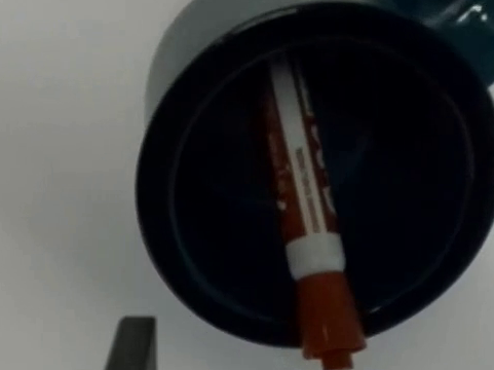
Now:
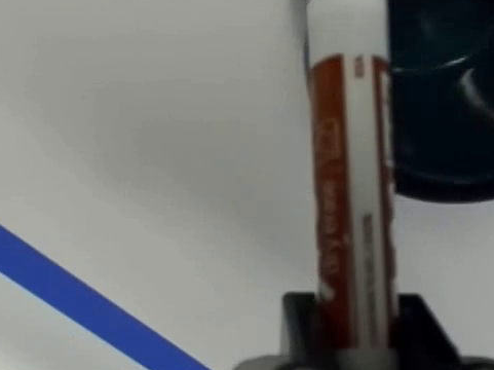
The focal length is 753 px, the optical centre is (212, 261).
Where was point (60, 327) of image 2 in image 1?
out of view
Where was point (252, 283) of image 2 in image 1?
out of view
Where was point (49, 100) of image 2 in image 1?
out of view
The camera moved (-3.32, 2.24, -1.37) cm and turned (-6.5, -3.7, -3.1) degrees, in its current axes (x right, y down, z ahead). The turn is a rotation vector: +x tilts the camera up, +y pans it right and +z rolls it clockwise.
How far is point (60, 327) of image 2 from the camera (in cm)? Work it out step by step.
Same point in image 1: out of view, so can't triangulate
Estimated depth: about 39.4 cm
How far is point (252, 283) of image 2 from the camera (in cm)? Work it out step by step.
Same point in image 1: out of view, so can't triangulate
Estimated depth: about 37.7 cm
